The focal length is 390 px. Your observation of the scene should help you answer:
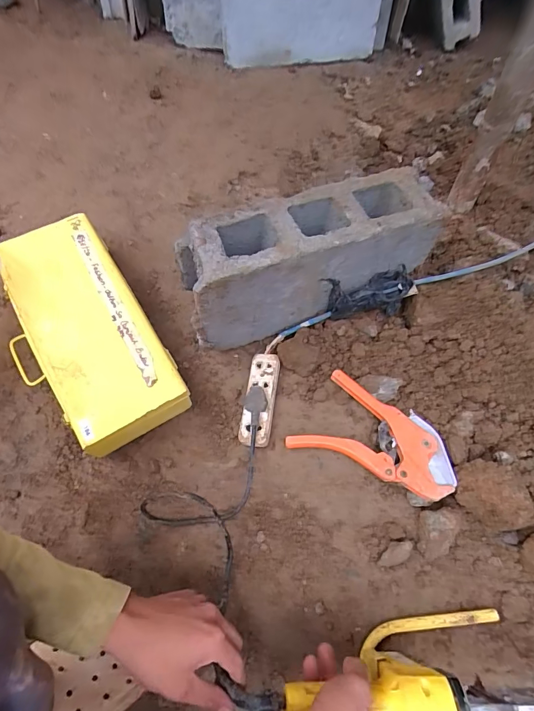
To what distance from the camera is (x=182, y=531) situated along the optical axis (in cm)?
53.4

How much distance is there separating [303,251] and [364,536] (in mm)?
391

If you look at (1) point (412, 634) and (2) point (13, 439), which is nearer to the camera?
(1) point (412, 634)

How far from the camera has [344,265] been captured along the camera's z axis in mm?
581

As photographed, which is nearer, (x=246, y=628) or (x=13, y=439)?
(x=246, y=628)

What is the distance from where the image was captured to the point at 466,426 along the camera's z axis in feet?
1.868

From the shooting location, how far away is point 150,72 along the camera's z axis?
1.038 m

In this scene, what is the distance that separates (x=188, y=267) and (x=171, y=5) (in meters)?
0.996

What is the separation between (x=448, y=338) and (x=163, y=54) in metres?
1.082

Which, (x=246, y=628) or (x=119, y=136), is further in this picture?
(x=119, y=136)

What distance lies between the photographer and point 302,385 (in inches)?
24.07

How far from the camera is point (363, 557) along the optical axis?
20.39 inches

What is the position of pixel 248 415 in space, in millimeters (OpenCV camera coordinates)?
(-27, 89, 583)

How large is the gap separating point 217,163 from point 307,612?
2.703 ft

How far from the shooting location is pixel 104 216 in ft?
2.504

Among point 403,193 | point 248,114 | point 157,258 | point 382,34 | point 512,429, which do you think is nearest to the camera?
point 512,429

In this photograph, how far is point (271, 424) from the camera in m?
0.591

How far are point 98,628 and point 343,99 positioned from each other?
1.188 m

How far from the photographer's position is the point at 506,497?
0.485 metres

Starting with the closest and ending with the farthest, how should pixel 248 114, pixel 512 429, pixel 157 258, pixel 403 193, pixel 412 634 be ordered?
pixel 412 634
pixel 512 429
pixel 403 193
pixel 157 258
pixel 248 114

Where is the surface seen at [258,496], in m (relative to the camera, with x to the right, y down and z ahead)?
(-0.012, 0.199, 0.556)

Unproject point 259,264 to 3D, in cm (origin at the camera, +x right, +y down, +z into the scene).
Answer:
(-0.9, -11.9, 51.2)

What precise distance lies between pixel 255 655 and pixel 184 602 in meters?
0.161
